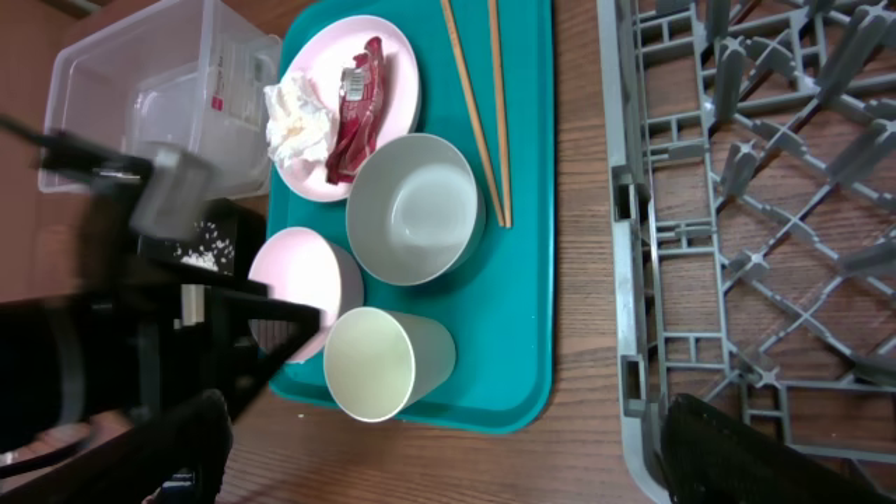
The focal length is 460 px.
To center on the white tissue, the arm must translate left.
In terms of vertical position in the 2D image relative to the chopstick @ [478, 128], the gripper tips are further down.
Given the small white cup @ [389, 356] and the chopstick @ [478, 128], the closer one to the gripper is the small white cup.
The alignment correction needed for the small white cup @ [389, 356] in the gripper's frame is 3.9 centimetres to the left and 12.6 centimetres down.
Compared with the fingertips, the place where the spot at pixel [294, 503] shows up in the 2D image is lower.
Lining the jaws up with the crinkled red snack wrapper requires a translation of 8.1 centimetres to the left and 3.2 centimetres up.
